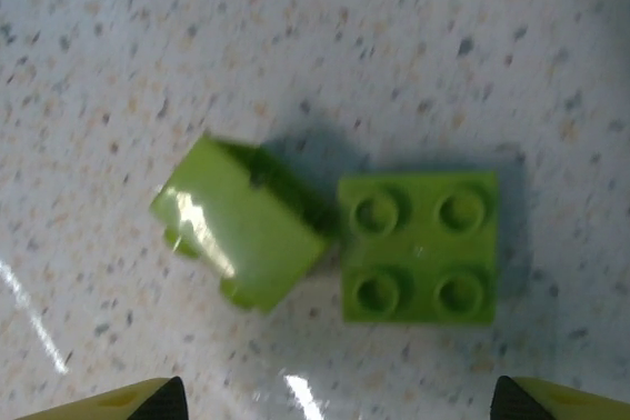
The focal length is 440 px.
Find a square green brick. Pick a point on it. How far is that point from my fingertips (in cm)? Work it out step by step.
Where the fingertips would meet: at (339, 399), depth ≈ 9.3 cm
Square green brick: at (418, 232), depth ≈ 8.8 cm
Ahead = object depth − fingertip depth = 8.8 − 9.3 = -0.5 cm
Right of the fingertips ≈ 1.6 cm
Down from the fingertips ≈ -3.6 cm
Total distance = √(ahead² + right² + down²) = √((-0.5)² + 1.6² + (-3.6)²) = 4.0 cm
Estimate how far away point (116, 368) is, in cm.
12.8
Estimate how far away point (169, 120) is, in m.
0.11
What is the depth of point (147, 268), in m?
0.12
